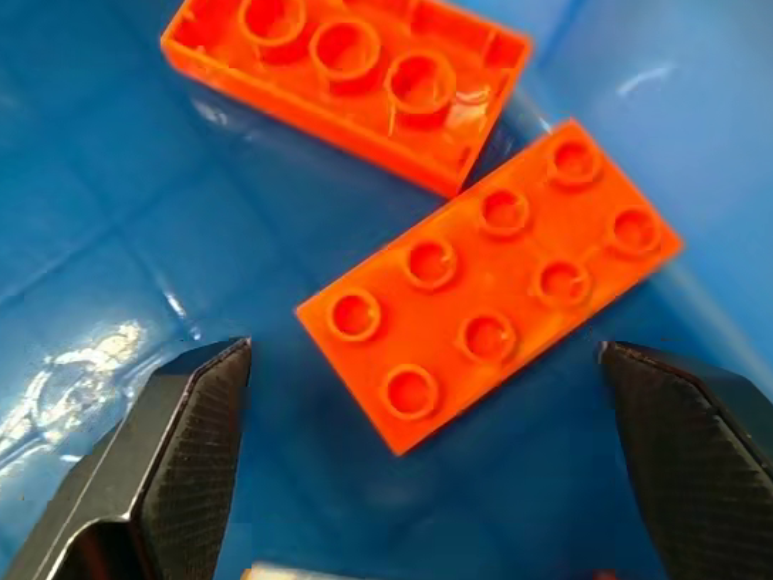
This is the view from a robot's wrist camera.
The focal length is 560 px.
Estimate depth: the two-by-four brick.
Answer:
Depth: 9.4 centimetres.
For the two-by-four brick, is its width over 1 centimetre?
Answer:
yes
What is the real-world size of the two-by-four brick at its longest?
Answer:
I make the two-by-four brick about 6.0 centimetres.
